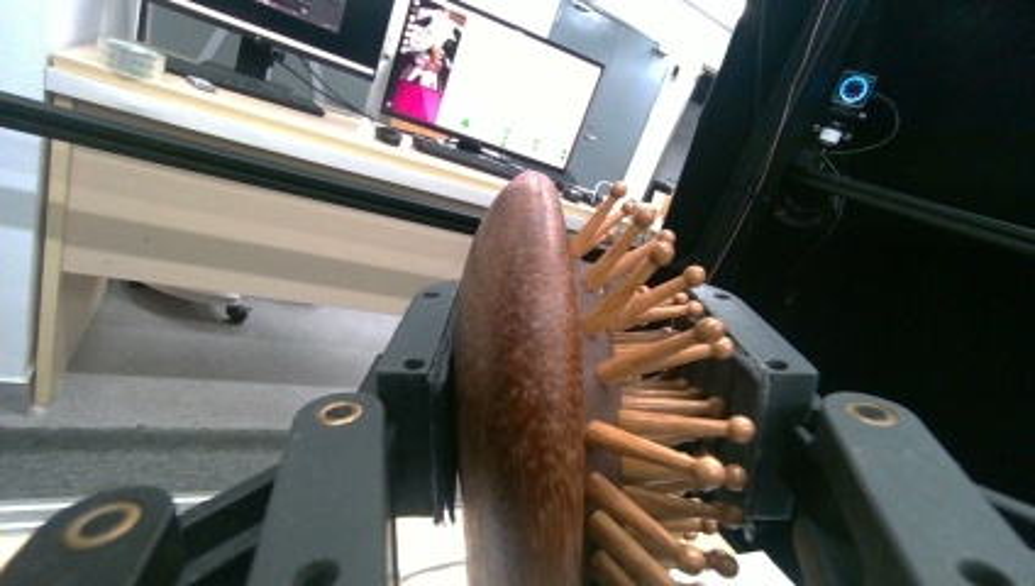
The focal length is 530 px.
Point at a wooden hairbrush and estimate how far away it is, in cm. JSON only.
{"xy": [545, 323], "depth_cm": 7.5}
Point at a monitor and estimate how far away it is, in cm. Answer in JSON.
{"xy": [489, 86], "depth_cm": 155.5}
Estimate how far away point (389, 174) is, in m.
1.163
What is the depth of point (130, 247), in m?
1.090
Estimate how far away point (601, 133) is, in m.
5.091
